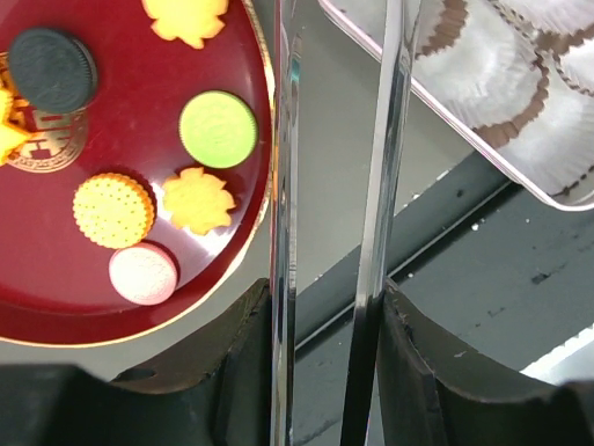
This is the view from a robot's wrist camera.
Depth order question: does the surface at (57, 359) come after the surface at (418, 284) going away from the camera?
yes
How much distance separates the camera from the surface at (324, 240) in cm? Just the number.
30.0
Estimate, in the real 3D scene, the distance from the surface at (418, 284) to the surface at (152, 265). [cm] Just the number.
17.9
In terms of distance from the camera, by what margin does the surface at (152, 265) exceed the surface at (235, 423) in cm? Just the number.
21.9
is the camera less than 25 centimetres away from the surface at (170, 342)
no
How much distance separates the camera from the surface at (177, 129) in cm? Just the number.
27.3
